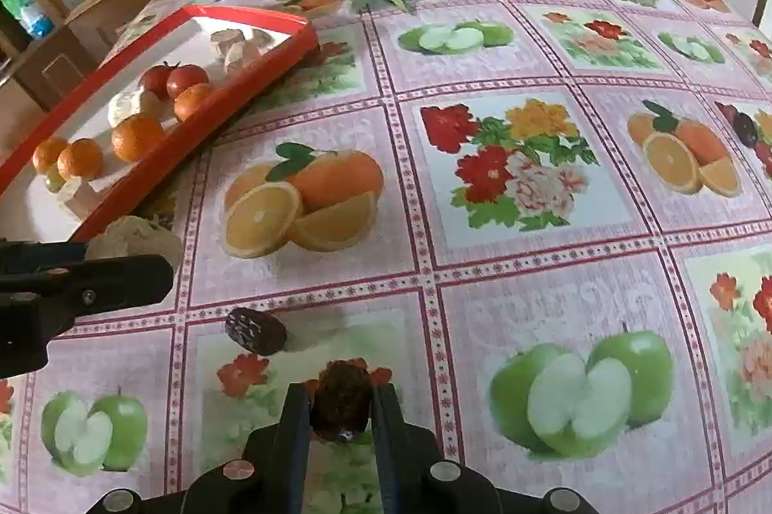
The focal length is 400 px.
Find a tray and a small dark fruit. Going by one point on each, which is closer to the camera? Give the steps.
Tray: at (16, 206), depth ≈ 26.5 cm
Small dark fruit: at (255, 330), depth ≈ 15.9 cm
Comparison: 15.9 < 26.5
Answer: small dark fruit
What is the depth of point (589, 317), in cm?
14.0
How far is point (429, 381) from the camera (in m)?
0.148
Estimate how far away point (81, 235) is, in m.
0.191
